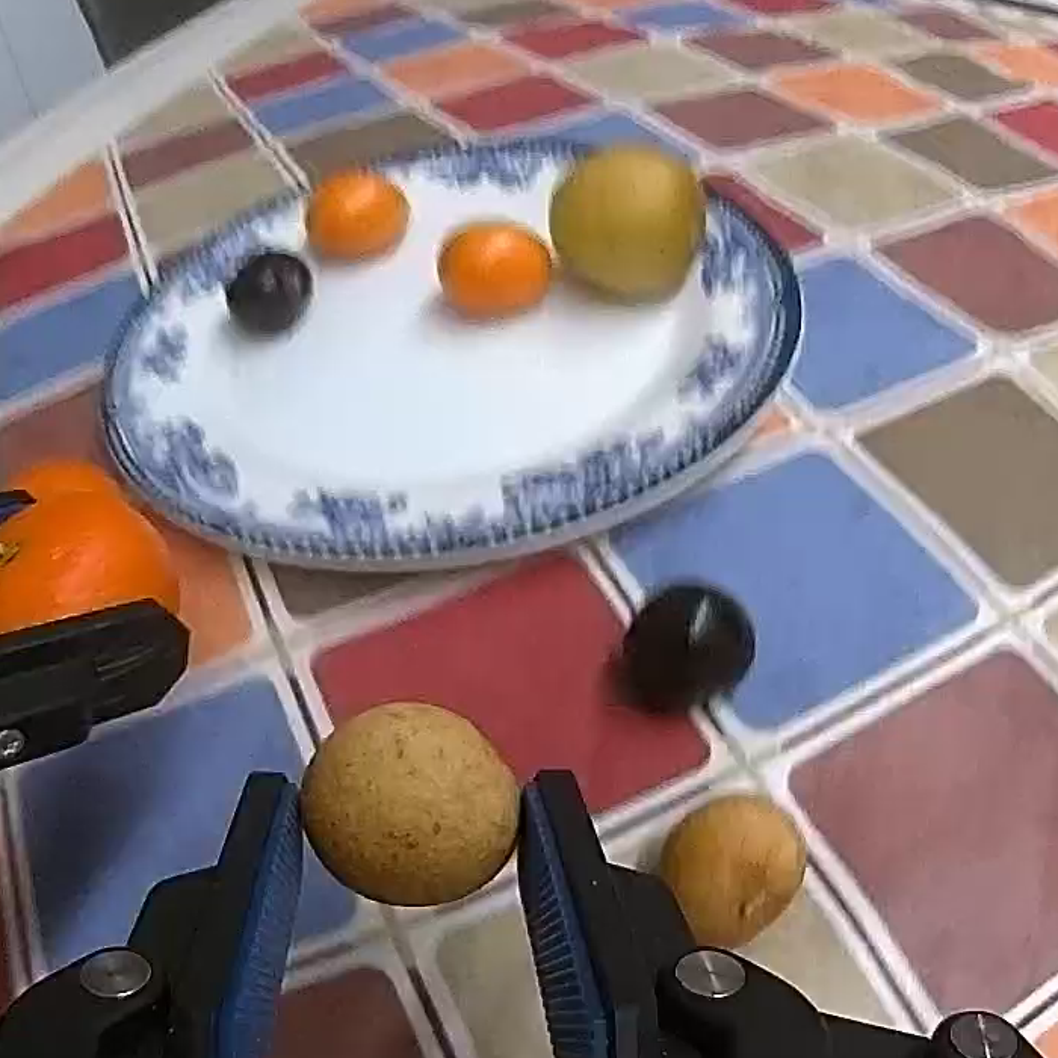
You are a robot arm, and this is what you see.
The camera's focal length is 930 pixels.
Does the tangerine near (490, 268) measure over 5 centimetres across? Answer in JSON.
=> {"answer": false}
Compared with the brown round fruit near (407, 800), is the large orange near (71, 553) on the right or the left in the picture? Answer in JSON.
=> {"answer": "left"}
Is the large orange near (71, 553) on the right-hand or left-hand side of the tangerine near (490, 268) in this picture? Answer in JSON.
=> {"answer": "left"}
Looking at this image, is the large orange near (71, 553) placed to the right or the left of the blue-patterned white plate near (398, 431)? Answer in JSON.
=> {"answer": "left"}
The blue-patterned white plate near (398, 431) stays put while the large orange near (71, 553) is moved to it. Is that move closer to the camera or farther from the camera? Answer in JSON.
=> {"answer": "farther"}
